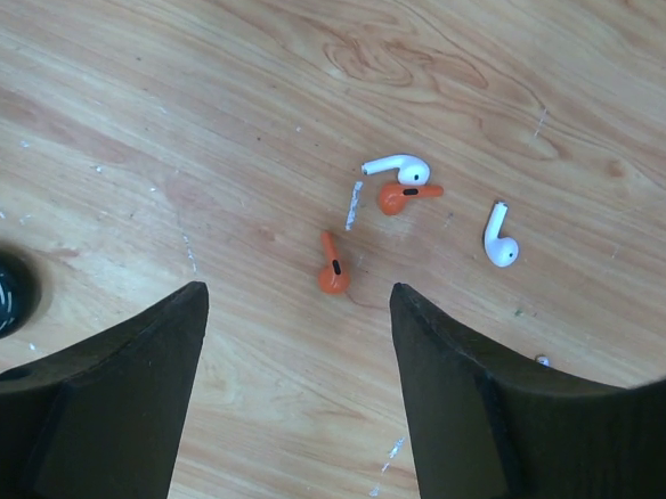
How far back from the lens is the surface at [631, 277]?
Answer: 24.4 cm
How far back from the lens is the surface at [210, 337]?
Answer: 24.3 cm
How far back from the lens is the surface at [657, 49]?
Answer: 22.0 cm
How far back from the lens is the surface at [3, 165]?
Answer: 22.1 cm
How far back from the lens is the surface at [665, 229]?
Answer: 23.9 cm
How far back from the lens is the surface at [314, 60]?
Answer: 21.6 cm
